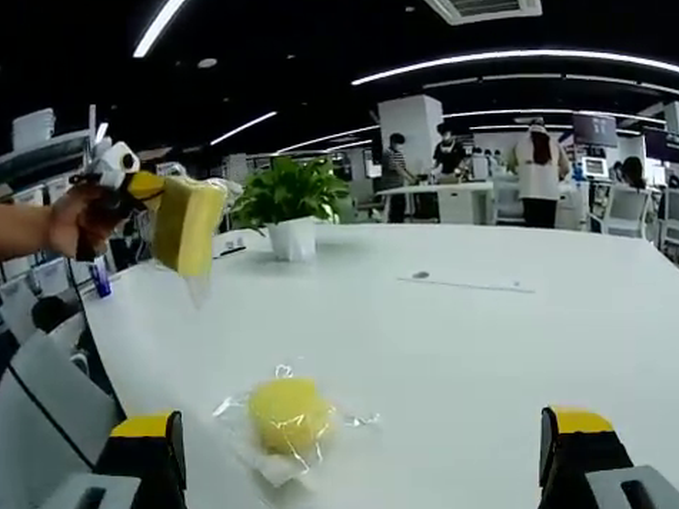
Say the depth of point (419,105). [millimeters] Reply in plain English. It's roughly 4853 mm from the lens.
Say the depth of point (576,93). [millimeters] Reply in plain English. It's roughly 3607 mm from the lens.
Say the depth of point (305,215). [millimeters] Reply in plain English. It's roughly 906 mm from the lens.
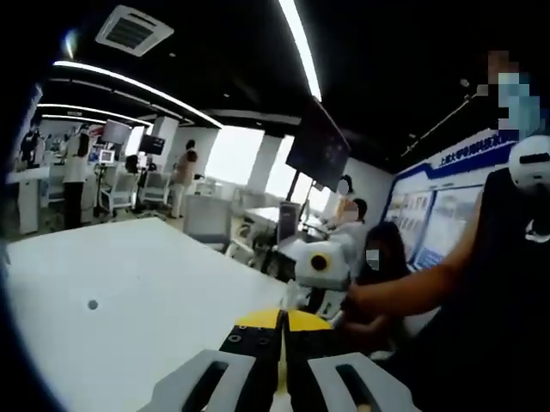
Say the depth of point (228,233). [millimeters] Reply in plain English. It's roughly 1547 mm from the lens.
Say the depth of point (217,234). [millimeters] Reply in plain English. It's roughly 1486 mm from the lens.
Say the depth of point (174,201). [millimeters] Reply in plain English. It's roughly 3017 mm from the lens.
